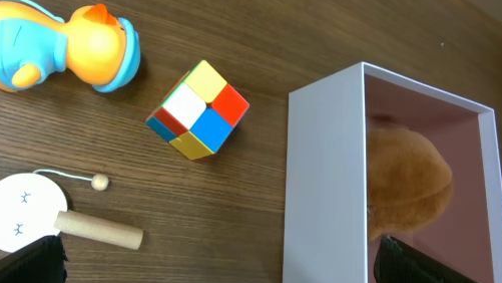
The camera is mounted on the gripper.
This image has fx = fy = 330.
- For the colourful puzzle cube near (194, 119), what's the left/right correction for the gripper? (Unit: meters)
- 0.018 meters left
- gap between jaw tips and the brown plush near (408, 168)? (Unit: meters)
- roughly 0.236 meters
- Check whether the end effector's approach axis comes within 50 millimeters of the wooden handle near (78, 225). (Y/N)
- N
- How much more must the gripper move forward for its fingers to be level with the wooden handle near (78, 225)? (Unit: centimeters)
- roughly 9.7 centimeters
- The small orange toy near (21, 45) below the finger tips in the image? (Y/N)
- N
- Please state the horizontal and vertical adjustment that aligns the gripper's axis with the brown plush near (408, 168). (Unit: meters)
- 0.157 meters right and 0.070 meters down
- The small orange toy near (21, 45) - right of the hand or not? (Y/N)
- N
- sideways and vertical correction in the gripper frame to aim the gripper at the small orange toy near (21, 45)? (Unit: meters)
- 0.115 meters left and 0.038 meters up
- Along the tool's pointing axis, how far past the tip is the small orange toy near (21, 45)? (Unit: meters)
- roughly 0.119 meters
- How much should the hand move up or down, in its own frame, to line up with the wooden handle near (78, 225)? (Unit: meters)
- 0.075 meters down
